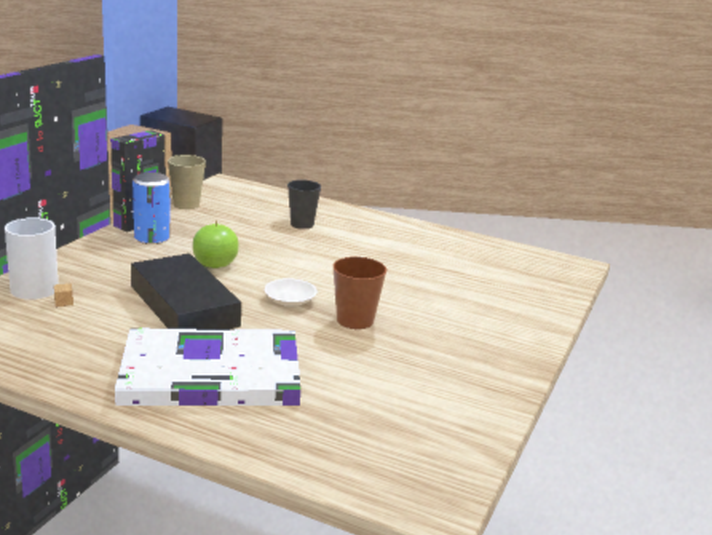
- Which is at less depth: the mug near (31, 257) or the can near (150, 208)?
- the mug
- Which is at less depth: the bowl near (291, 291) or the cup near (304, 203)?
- the bowl
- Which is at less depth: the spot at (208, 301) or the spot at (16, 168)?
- the spot at (208, 301)
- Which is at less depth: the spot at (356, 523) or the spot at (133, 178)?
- the spot at (356, 523)
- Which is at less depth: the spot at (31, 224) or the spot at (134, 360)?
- the spot at (134, 360)
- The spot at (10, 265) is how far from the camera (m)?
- 1.41 meters
